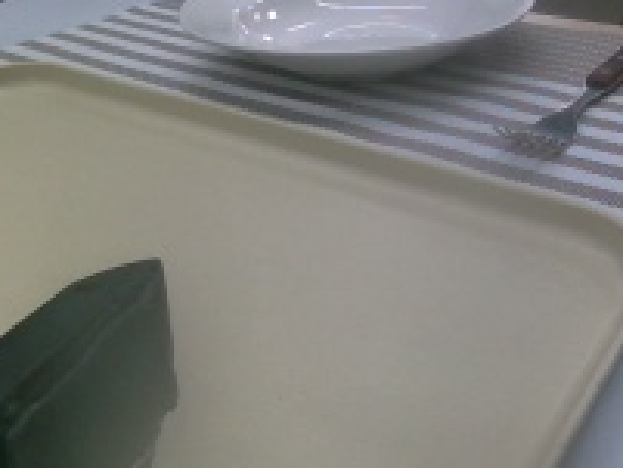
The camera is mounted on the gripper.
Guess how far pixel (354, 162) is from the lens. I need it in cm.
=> Somewhere near 28.5 cm.
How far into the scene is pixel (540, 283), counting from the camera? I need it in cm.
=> Somewhere near 20.9 cm.
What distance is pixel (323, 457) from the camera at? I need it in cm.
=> Pixel (323, 457) sits about 16.4 cm away.
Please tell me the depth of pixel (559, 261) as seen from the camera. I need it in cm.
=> It's about 21.8 cm away.
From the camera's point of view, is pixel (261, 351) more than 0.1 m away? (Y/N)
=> Y
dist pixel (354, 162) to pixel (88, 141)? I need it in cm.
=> About 13.6 cm.
